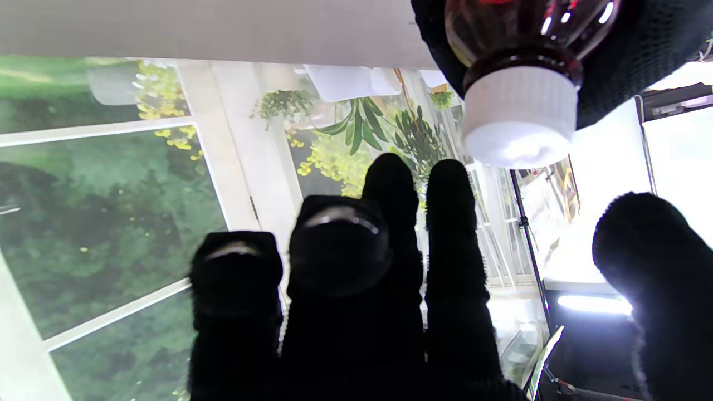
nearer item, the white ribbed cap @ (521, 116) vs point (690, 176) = The white ribbed cap @ (521, 116).
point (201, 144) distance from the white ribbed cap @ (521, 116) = 17.5 in.
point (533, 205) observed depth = 82.4 in.
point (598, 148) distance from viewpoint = 118.7 in.
